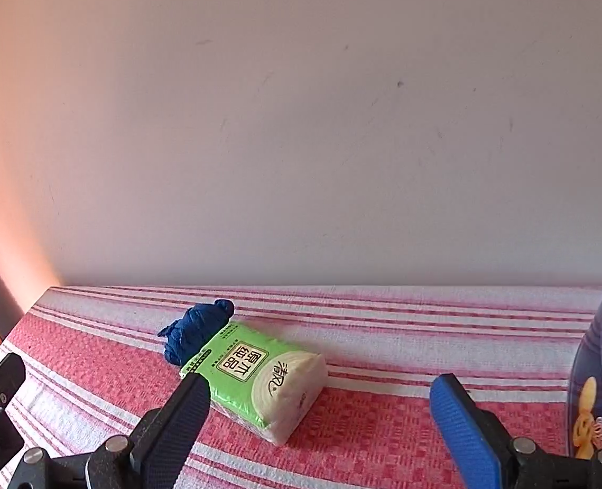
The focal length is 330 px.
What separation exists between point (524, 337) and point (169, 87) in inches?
12.18

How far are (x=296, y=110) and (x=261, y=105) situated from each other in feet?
0.082

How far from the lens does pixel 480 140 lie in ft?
0.605

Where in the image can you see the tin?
[600, 400]

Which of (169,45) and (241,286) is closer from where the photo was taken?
(169,45)

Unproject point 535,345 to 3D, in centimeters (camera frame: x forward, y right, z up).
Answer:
(16.3, 15.1, -6.0)

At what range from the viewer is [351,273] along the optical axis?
0.267 m

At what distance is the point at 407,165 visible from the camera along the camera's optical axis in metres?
0.210

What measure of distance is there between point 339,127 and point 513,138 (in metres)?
0.118

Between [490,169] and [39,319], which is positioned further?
[39,319]

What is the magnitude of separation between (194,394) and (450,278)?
21.6cm

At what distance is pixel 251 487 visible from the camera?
0.428 ft

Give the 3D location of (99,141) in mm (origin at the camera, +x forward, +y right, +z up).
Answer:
(255, -189, 103)

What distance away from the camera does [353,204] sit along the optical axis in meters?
0.237

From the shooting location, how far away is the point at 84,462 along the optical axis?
0.059 m

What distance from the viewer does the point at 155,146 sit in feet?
0.808

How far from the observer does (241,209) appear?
26.1 centimetres

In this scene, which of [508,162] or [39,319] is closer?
[508,162]
